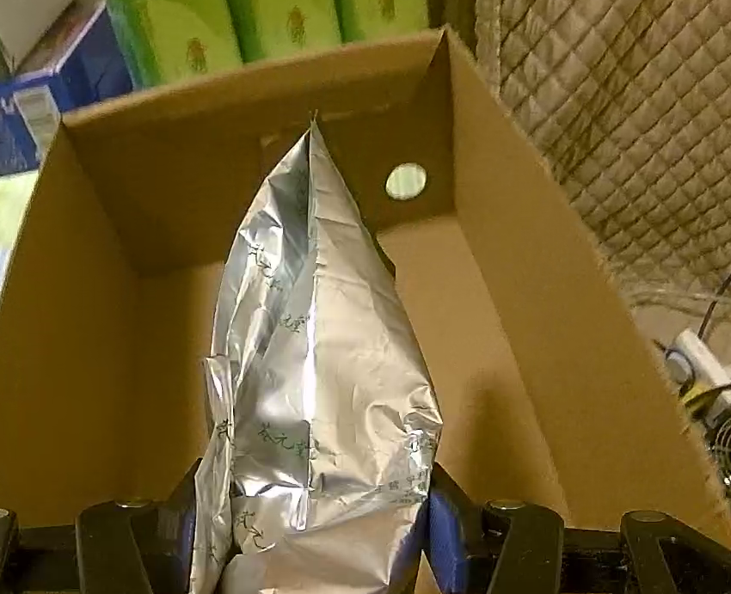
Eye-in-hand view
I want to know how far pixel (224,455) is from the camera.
4.9 inches
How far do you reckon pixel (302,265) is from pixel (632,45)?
21.8 inches
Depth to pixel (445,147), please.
14.4 inches
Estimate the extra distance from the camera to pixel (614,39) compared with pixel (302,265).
16.0 inches
